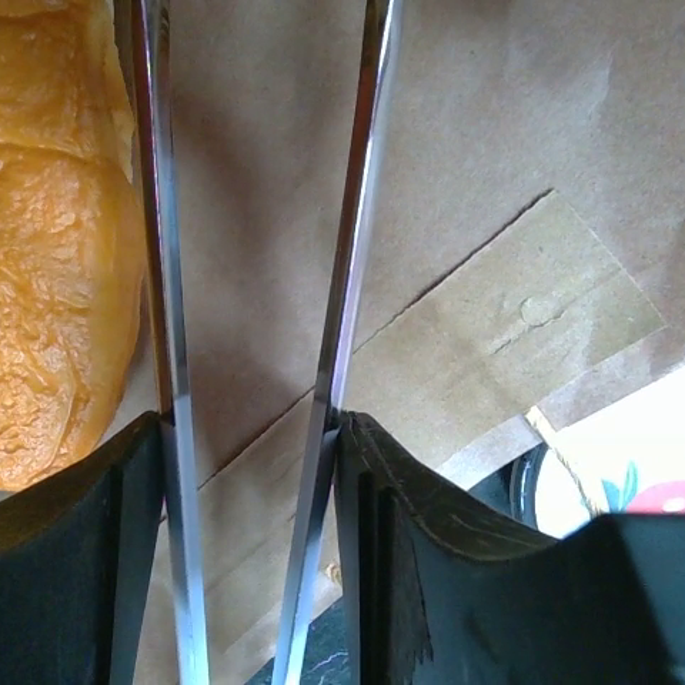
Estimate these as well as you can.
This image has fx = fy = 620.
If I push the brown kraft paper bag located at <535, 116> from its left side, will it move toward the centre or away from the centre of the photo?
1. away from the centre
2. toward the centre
1. away from the centre
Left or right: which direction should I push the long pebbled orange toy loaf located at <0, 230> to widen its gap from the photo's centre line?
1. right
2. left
2. left
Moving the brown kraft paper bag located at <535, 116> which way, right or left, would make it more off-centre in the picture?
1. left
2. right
2. right
